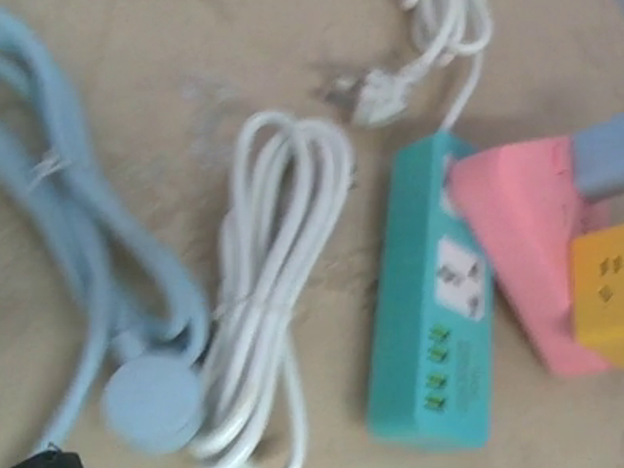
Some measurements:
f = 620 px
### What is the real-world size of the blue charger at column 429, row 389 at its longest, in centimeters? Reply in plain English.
Measured end to end, the blue charger at column 429, row 389 is approximately 15.6 cm.

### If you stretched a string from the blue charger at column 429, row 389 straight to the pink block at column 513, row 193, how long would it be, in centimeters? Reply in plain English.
A string stretched from the blue charger at column 429, row 389 to the pink block at column 513, row 193 would measure 10.3 cm.

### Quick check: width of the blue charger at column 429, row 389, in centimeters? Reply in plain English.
Side to side, the width of the blue charger at column 429, row 389 is about 5.7 cm.

